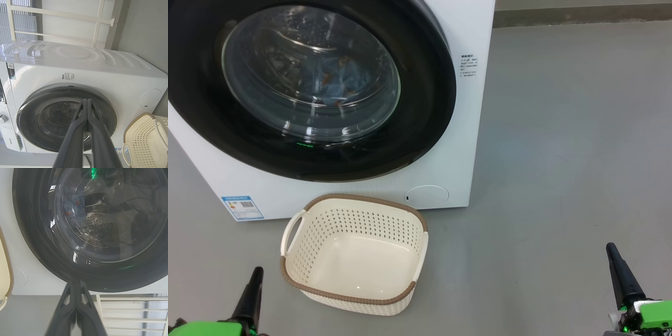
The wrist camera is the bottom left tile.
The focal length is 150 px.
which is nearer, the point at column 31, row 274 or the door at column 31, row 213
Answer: The door at column 31, row 213.
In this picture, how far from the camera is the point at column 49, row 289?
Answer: 56.6 cm.
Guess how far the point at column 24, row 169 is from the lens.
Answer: 34.7 cm.
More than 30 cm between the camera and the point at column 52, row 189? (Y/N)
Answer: Y.
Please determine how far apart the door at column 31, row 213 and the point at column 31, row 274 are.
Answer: 24.5 cm.
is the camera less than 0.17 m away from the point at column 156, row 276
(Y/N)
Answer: N.
